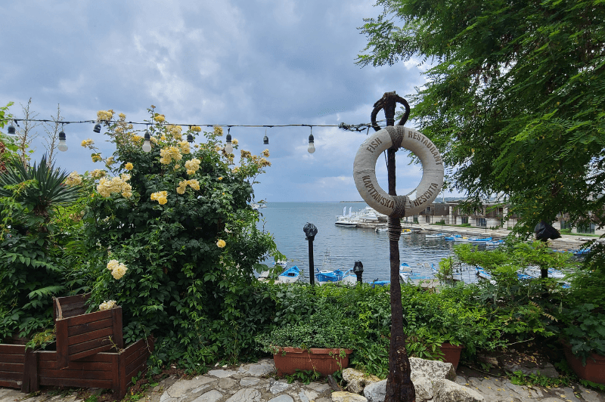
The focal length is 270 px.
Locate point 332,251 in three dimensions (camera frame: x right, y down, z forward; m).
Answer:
(3.03, 5.09, 27.38)

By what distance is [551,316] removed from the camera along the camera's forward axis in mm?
2418

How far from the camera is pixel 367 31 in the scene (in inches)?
183

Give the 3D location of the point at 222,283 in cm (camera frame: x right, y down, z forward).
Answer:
(-78, 81, 265)

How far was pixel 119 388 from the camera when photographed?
2.11 meters

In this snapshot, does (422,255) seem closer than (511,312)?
No

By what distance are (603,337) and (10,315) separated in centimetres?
515

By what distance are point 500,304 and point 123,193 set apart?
405 cm

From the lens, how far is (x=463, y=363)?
8.25ft

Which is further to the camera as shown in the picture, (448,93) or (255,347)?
(448,93)

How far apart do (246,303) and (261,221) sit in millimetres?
889

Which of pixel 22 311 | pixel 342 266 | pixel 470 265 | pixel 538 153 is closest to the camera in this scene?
pixel 538 153

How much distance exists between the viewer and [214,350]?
2.55 metres

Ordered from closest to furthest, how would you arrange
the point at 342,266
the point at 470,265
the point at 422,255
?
the point at 470,265, the point at 342,266, the point at 422,255

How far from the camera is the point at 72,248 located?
290 cm

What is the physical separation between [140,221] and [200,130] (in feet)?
4.24

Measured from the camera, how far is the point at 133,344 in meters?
2.27

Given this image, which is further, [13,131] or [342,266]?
[342,266]

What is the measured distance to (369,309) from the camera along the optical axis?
2.66m

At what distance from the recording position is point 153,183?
2.75m

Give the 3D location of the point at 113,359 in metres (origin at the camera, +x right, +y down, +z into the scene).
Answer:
(-1.49, 1.25, 2.13)

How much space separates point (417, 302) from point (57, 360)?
3.02 m

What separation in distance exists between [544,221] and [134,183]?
14.8 ft
